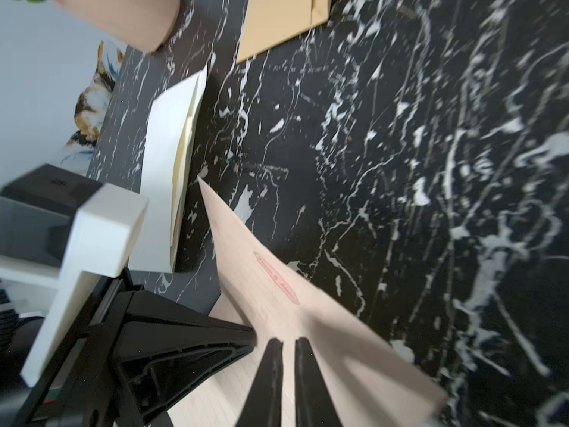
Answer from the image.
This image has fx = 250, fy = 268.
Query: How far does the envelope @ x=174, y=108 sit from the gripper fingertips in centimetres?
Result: 30.3cm.
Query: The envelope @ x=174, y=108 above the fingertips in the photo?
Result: Yes.
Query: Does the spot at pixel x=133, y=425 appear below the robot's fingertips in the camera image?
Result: Yes.
